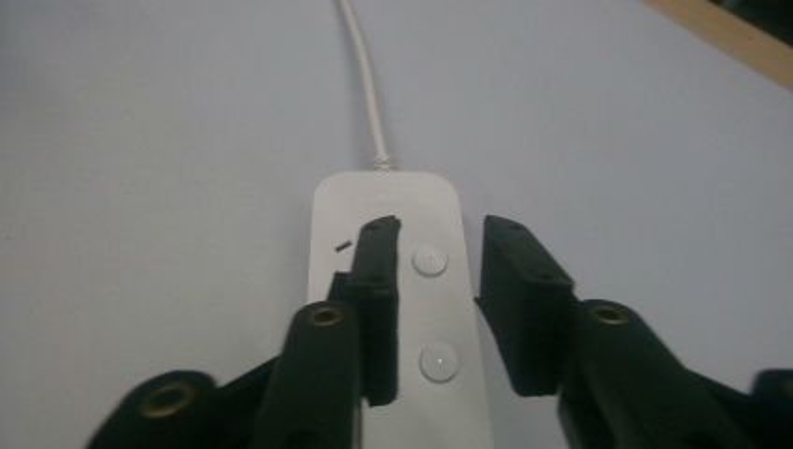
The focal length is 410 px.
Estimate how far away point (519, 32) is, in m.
0.31
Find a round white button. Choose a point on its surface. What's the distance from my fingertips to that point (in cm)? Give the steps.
Where the fingertips would meet: at (428, 248), depth ~ 11.2 cm
Round white button: at (438, 362), depth ~ 15.2 cm
Forward = object depth - fingertip depth = 15.2 - 11.2 = 4.0 cm
Right of the fingertips ~ 0.7 cm
Down from the fingertips ~ 4.5 cm
Total distance = sqrt(forward**2 + right**2 + down**2) = sqrt(4.0**2 + 0.7**2 + 4.5**2) = 6.1 cm
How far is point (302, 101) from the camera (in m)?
0.25
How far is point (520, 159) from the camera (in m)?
0.25
